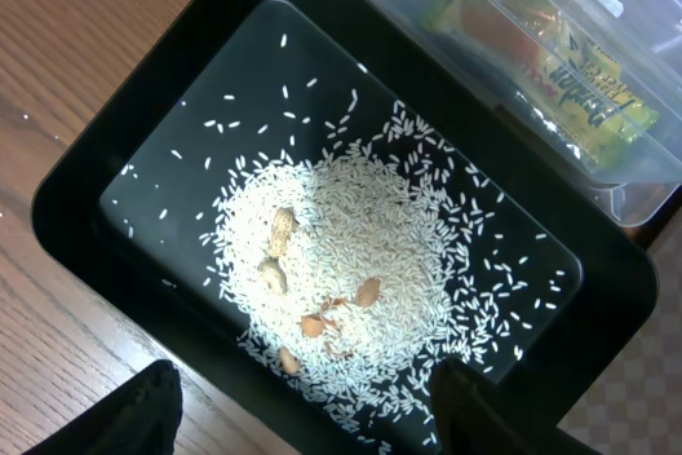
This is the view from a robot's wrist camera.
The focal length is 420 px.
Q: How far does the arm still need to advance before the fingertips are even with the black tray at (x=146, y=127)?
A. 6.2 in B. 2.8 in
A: A. 6.2 in
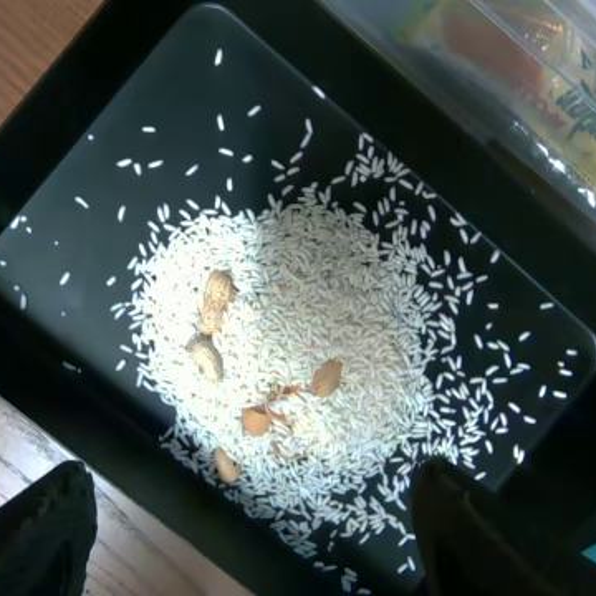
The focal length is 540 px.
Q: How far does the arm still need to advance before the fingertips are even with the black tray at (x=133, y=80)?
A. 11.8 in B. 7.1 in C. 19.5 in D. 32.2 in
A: B. 7.1 in
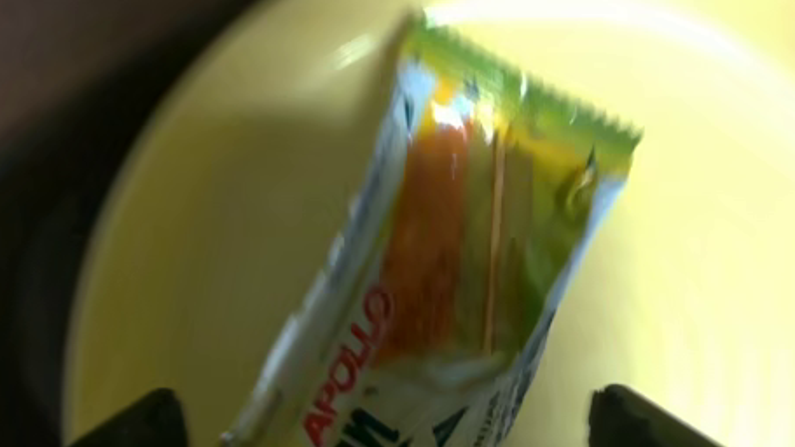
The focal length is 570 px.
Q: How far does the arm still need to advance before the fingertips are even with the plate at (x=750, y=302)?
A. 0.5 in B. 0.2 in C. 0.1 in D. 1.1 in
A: D. 1.1 in
